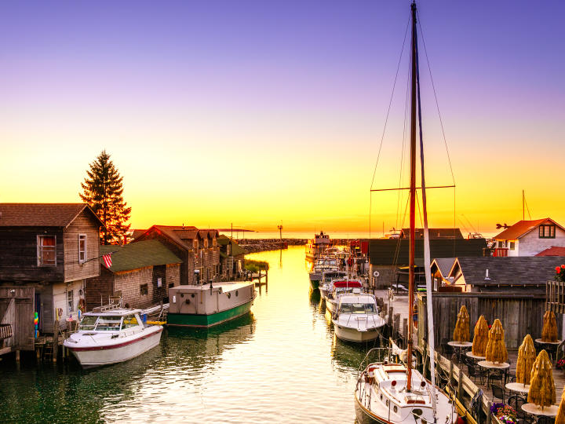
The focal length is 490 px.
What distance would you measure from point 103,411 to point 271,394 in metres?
8.49

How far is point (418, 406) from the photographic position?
17.9 metres

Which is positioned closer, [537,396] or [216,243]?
[537,396]

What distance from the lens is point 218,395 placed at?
25579mm

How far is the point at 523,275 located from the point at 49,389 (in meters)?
28.9

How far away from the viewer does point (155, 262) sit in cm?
4797

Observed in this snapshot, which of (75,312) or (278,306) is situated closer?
(75,312)

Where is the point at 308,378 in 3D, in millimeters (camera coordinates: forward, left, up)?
(28918, -1462, -9737)

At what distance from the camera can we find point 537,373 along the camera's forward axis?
54.8 ft

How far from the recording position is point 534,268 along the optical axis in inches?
1286

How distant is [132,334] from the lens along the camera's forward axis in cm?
3130

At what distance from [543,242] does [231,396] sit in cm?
4729

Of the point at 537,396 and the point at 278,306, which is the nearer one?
the point at 537,396

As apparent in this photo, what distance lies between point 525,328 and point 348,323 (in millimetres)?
12717

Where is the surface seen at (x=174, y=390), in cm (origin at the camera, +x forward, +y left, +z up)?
(2606, 583, -964)

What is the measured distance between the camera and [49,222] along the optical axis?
33.0 meters

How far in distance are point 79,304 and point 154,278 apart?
12547 millimetres

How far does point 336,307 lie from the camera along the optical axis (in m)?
44.5

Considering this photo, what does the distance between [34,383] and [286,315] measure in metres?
28.6

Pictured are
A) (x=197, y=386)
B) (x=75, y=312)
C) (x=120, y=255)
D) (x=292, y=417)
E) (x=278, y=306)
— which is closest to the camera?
(x=292, y=417)

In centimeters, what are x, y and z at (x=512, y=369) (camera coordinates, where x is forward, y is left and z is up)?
(2303, -1033, -712)

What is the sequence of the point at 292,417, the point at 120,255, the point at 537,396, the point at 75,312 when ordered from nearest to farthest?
the point at 537,396 < the point at 292,417 < the point at 75,312 < the point at 120,255

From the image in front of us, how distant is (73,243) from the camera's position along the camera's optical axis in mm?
34275
